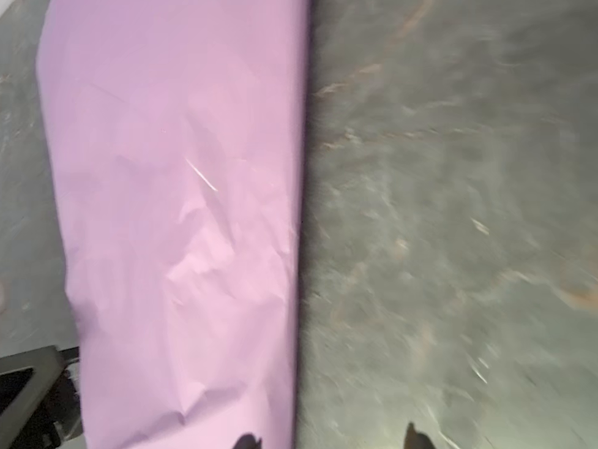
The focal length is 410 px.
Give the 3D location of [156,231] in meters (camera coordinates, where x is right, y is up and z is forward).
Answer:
(-0.081, -0.003, 0.245)

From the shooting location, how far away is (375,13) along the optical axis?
19.7 centimetres

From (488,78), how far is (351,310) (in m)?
0.123

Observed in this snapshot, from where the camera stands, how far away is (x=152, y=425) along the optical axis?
0.258 m

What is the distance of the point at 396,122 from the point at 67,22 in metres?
0.227

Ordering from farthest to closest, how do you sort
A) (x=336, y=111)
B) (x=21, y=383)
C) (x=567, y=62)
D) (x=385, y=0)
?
(x=21, y=383) > (x=336, y=111) > (x=385, y=0) > (x=567, y=62)

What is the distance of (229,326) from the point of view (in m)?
0.231

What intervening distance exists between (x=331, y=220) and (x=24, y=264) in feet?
1.466

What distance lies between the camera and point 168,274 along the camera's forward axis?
241 millimetres

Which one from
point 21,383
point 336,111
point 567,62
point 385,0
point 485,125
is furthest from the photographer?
point 21,383

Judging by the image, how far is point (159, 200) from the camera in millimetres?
240

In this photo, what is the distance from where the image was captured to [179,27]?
0.216 meters

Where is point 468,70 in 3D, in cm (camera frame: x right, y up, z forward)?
(7.3, 6.2, 17.1)

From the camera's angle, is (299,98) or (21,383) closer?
(299,98)

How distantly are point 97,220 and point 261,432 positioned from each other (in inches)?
6.71

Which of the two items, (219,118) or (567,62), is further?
(219,118)

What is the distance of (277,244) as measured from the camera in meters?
0.219

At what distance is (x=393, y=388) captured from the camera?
20.4 centimetres

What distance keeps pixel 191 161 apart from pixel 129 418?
16.0 centimetres

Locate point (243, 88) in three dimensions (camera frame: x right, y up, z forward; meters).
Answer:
(-0.026, 0.064, 0.209)

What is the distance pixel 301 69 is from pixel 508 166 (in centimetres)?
10.9

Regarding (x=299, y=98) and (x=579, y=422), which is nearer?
(x=579, y=422)

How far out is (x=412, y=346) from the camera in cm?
19.6
